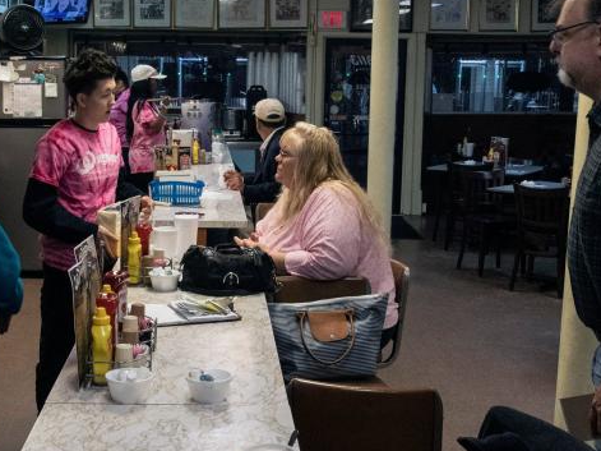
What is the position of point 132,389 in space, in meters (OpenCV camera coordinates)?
(-0.43, 0.42, 2.23)

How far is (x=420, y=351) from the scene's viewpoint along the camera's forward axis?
593cm

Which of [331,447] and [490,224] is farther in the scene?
[490,224]

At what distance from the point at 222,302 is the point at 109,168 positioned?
3.53ft

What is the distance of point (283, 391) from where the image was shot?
7.73ft

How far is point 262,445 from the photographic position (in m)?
1.81

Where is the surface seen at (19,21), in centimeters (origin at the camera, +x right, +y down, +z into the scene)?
(-267, -195, 815)

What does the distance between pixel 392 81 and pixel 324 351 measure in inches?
225

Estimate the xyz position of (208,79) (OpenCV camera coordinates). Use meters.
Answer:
(-1.22, -1.93, 11.63)

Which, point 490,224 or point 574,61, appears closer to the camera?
point 574,61

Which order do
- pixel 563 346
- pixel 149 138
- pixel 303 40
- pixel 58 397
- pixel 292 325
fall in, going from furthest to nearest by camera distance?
pixel 303 40 → pixel 149 138 → pixel 563 346 → pixel 292 325 → pixel 58 397

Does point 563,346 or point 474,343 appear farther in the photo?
point 474,343

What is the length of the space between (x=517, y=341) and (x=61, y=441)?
4715mm

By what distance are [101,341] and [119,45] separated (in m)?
8.67

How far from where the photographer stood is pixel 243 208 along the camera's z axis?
5.05m

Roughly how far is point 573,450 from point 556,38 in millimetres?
1147

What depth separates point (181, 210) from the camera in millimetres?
4882

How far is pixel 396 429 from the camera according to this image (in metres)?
2.36

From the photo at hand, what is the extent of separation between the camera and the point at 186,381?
2.33 metres

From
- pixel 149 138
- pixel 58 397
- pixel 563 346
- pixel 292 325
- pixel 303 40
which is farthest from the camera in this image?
pixel 303 40

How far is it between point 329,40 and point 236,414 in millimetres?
9760

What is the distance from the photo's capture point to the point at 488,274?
27.6 ft

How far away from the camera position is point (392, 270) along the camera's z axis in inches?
159
